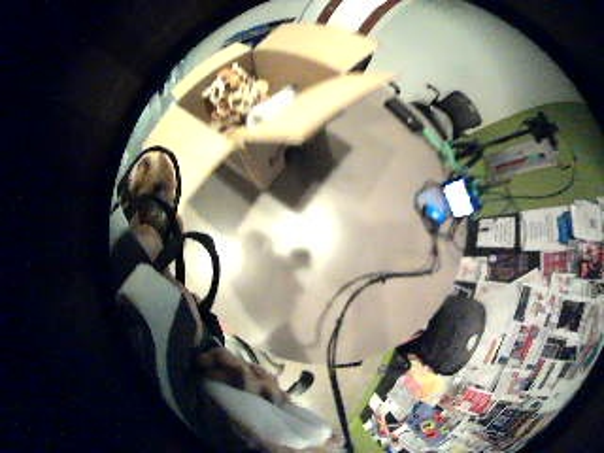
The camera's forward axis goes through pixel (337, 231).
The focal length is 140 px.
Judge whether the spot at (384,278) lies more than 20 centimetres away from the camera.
Yes.

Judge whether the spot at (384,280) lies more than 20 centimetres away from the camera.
Yes.

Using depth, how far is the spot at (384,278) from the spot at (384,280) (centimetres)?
0.4

